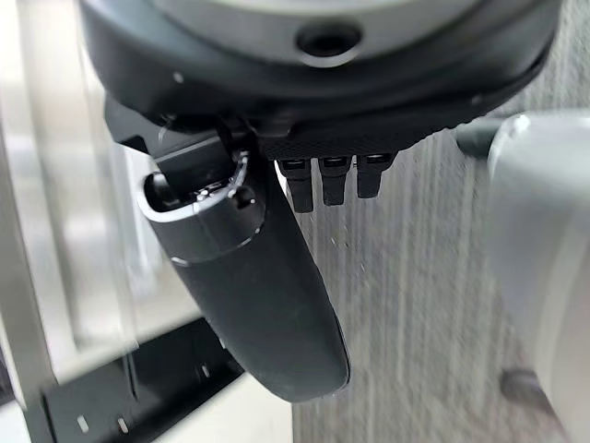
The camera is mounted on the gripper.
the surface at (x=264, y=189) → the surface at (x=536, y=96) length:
622 millimetres
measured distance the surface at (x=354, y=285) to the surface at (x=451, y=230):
272 millimetres
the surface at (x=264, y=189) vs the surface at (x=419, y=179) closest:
the surface at (x=264, y=189)
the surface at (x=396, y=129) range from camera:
67 millimetres
